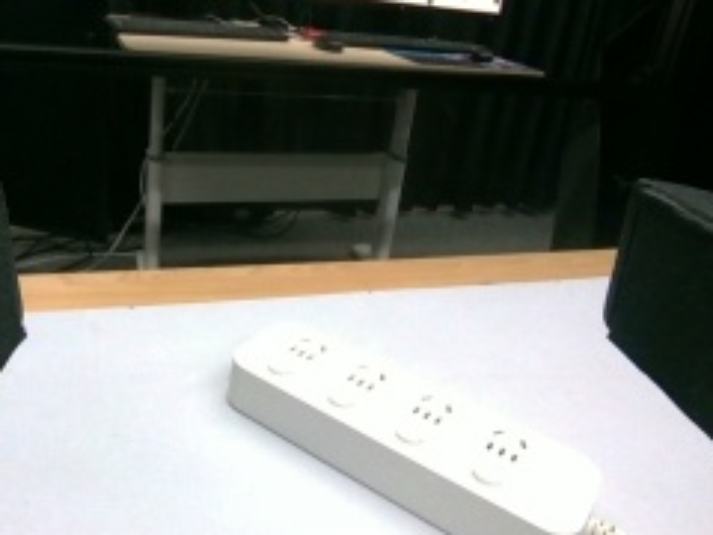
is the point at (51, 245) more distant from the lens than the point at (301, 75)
Yep
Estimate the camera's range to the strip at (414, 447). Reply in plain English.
Approximately 0.35 meters.
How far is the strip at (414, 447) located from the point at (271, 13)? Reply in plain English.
approx 1.74 meters
